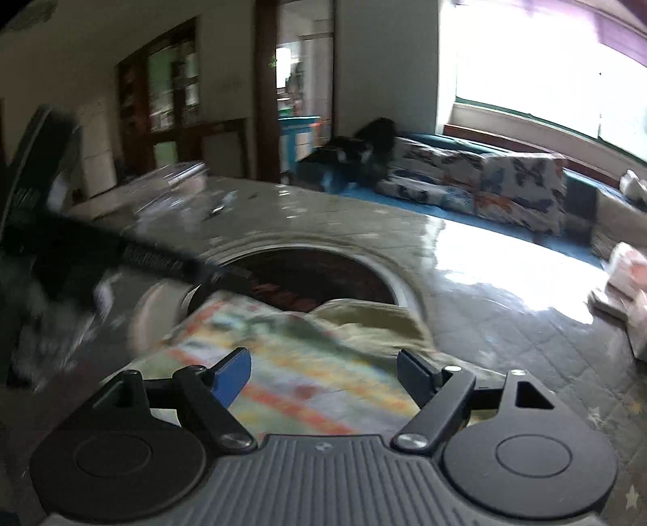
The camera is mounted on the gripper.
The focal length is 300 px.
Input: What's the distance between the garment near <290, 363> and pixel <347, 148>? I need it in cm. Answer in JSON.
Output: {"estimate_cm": 152}
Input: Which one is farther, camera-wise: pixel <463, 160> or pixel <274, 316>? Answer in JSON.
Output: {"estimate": "pixel <463, 160>"}
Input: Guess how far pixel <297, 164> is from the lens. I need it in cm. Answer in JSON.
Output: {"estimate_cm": 152}
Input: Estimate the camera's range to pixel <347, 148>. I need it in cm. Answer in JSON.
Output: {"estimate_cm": 151}
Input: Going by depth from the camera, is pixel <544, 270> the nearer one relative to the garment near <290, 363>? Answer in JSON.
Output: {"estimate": false}
